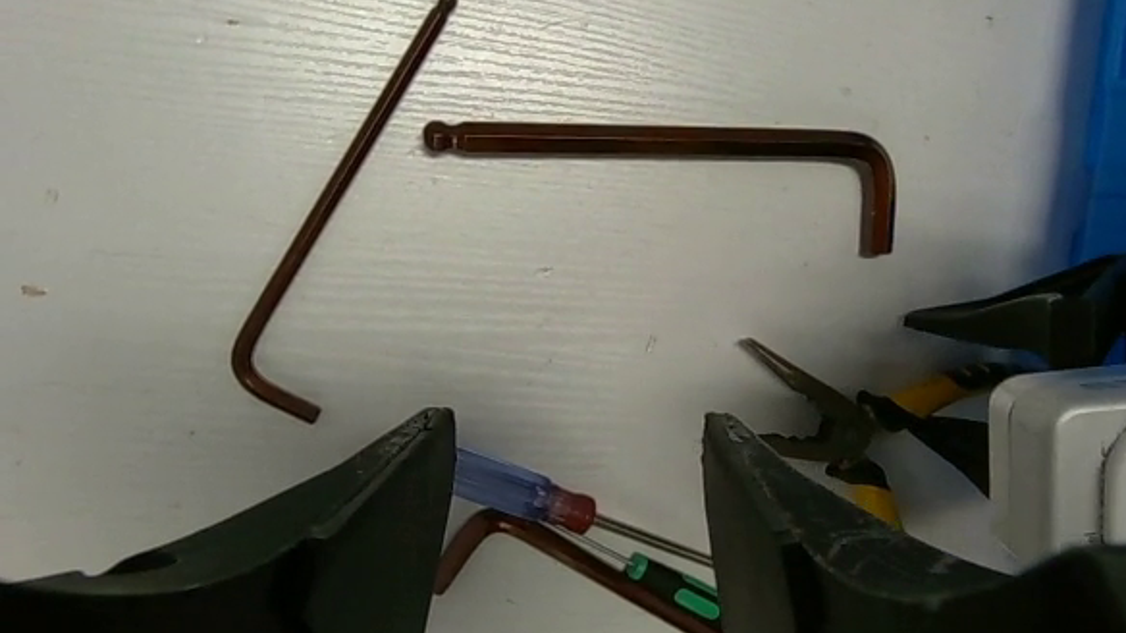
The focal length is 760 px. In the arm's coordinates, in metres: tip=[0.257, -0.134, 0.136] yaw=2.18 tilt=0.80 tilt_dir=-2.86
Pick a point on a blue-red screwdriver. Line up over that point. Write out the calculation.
Blue-red screwdriver: at (511, 491)
Spot straight below the gripper: (481, 345)
Offset right in the picture ≈ 0.008 m
Offset up in the picture ≈ -0.051 m
Picture right, in the arm's axes = (cos(yaw), sin(yaw)) = (cos(2.18), sin(2.18)) = (-0.572, 0.820)
Picture up, in the arm's axes = (-sin(yaw), cos(yaw)) = (-0.820, -0.572)
Move = offset right × picture right + offset up × picture up = 0.008 × (-0.572, 0.820) + (-0.051) × (-0.820, -0.572) = (0.037, 0.036) m
Goal = tip + move = (0.257, -0.134) + (0.037, 0.036) = (0.294, -0.098) m
Distance to move = √(0.037² + 0.036²) = 0.052 m
Lined up before the move (within 0.02 m)? 0.052 ≥ 0.02, so no
